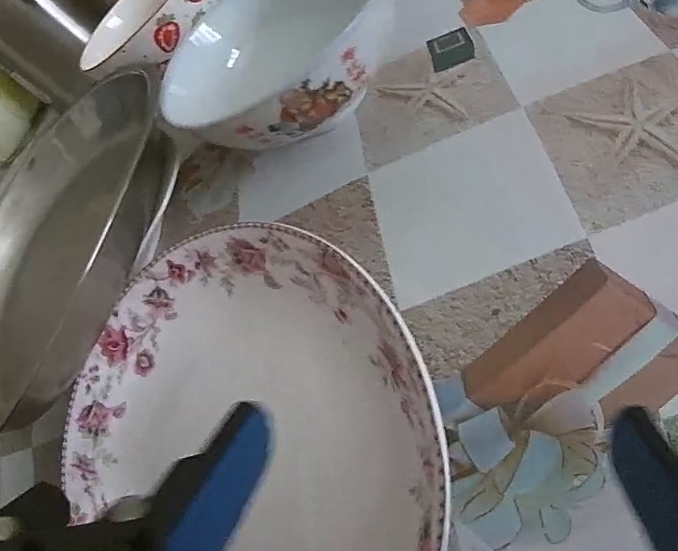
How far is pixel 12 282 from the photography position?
0.284m

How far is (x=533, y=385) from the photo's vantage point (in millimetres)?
133

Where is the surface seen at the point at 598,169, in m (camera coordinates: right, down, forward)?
(0.086, -0.036, 0.146)

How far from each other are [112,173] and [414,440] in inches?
8.95

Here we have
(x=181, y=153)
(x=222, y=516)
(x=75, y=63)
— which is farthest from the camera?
(x=75, y=63)

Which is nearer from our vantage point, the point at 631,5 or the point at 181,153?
the point at 631,5

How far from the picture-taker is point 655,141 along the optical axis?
0.138m

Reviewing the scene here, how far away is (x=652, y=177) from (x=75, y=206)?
0.304 m

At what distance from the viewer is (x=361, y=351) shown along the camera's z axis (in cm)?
15.6

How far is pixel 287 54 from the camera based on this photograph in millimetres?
224

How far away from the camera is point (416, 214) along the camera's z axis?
6.95 inches

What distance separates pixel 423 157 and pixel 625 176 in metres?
0.077

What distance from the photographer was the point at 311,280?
0.554ft

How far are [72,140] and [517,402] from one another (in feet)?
0.996

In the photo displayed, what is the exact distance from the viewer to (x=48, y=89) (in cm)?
43.7

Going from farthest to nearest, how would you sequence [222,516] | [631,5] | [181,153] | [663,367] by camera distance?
[181,153] → [631,5] → [663,367] → [222,516]

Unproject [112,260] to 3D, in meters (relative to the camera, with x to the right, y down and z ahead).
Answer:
(-0.087, -0.005, 0.175)

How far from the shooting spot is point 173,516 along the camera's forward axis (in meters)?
0.073

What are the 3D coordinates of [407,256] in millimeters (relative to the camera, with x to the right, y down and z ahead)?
(24, -7, 172)

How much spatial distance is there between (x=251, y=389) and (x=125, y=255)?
0.072 m

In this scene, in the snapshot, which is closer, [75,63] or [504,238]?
[504,238]

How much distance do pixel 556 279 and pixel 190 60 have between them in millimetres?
195
